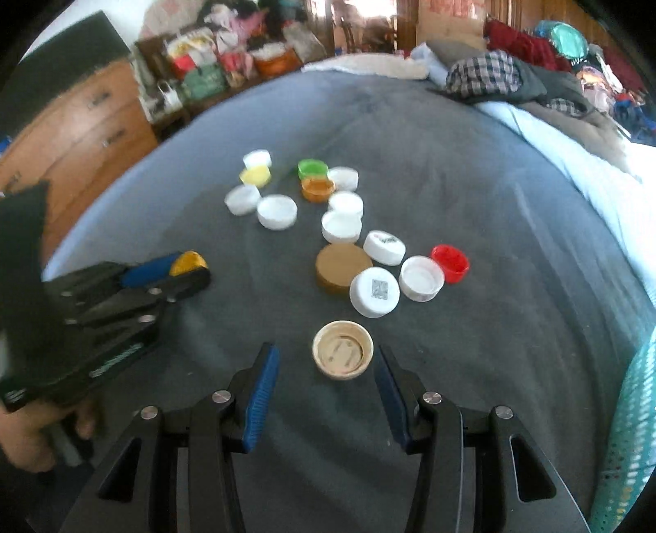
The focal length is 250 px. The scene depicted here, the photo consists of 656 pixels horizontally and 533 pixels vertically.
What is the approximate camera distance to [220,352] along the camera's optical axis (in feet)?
0.47

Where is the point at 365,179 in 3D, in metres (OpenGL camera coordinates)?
(0.043, 0.104, -0.240)

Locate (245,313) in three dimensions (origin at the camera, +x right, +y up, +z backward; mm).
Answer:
(-50, -20, -158)

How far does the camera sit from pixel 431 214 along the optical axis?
20.9 cm

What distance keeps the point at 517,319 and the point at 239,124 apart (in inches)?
18.14

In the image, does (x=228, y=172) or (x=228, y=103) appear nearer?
(x=228, y=172)

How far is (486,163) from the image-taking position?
26.9cm

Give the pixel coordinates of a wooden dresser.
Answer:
[82,135]

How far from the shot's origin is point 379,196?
0.22m

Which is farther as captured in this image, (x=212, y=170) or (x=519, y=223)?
(x=212, y=170)

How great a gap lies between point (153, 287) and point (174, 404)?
75 millimetres

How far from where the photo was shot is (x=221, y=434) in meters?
0.06

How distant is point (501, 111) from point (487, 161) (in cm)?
31.9

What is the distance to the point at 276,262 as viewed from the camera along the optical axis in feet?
0.59

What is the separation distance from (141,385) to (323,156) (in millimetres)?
285

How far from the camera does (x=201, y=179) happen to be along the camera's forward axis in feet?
0.85

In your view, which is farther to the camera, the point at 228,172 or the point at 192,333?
the point at 228,172

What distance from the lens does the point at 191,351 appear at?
5.59 inches

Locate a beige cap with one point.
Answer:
[342, 349]
